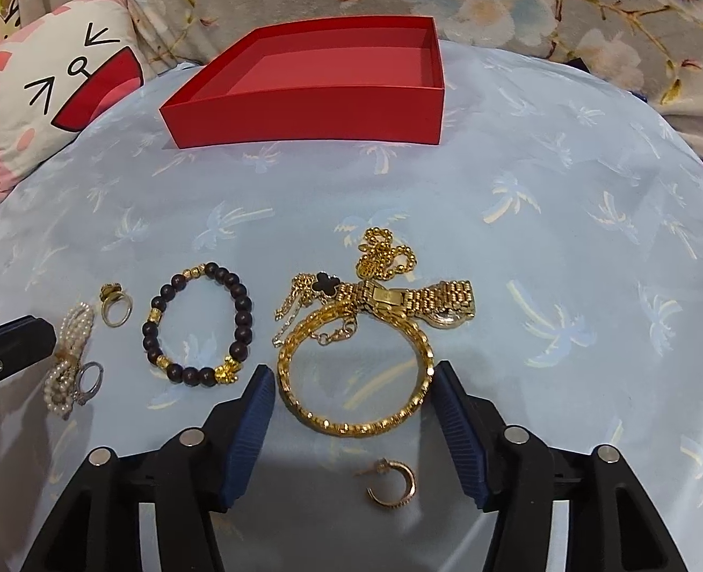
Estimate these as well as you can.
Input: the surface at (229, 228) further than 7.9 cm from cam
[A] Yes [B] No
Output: A
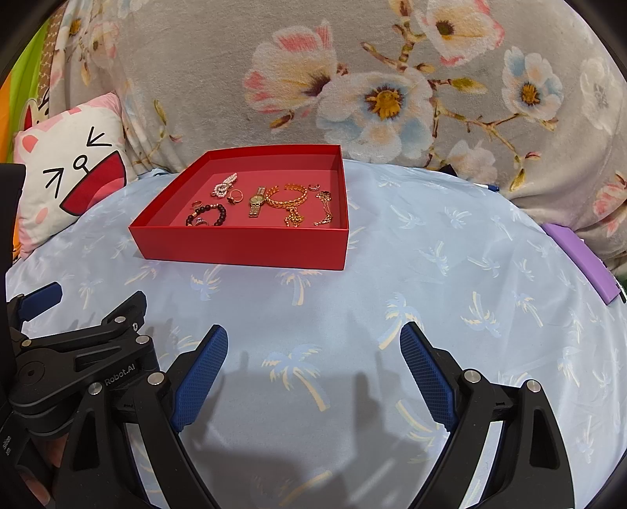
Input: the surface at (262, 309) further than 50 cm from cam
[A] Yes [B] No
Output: B
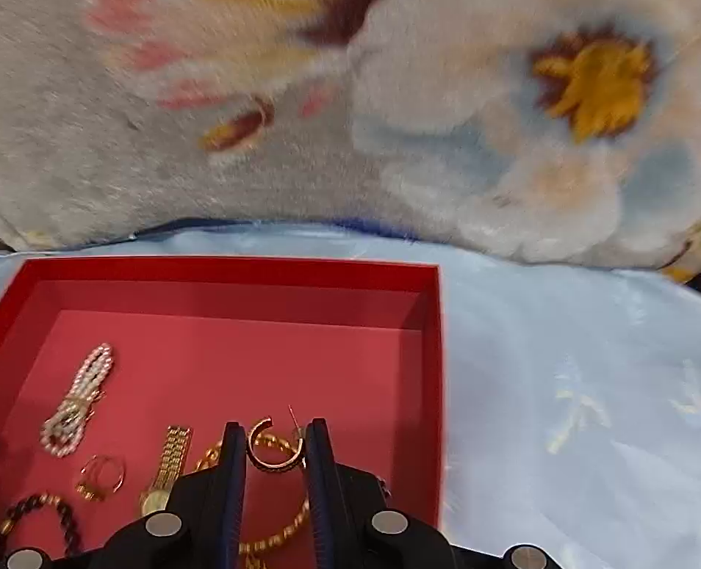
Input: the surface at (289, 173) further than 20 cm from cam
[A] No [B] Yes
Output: B
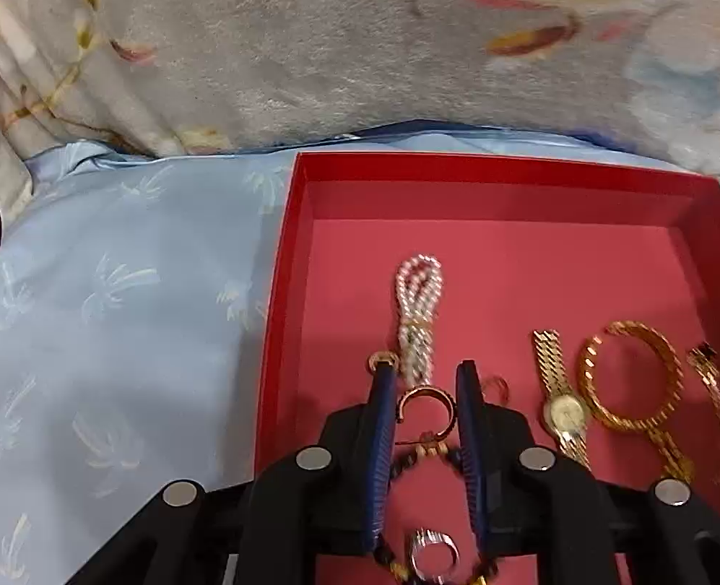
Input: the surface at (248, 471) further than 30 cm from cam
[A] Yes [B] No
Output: B
